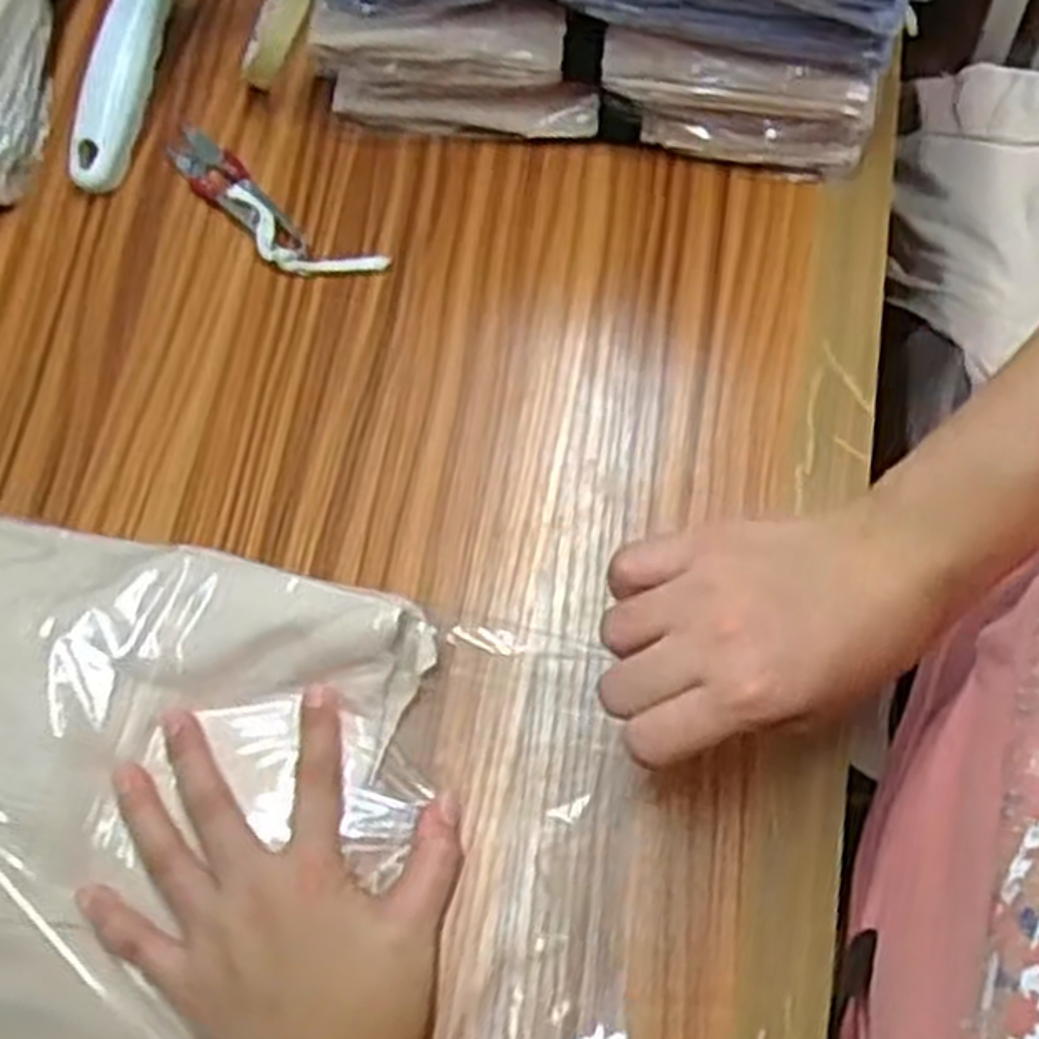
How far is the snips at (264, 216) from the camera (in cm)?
57.2
